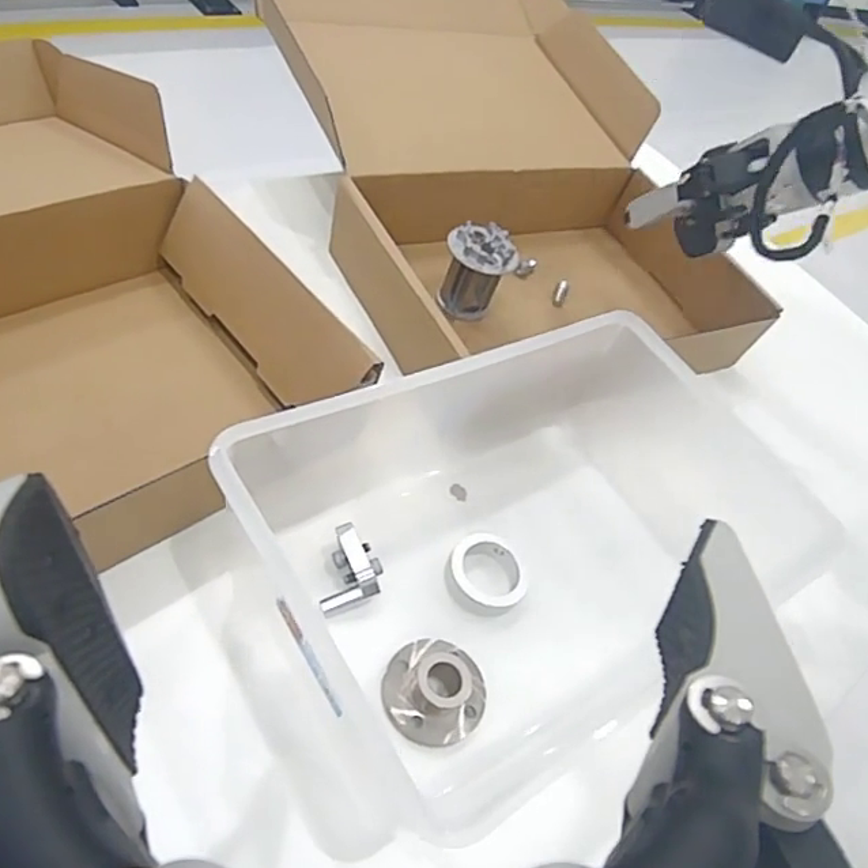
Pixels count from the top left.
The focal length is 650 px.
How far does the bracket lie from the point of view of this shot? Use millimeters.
roughly 369 mm
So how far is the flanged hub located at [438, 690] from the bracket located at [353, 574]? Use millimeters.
roughly 78 mm
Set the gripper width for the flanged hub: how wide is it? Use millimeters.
roughly 58 mm
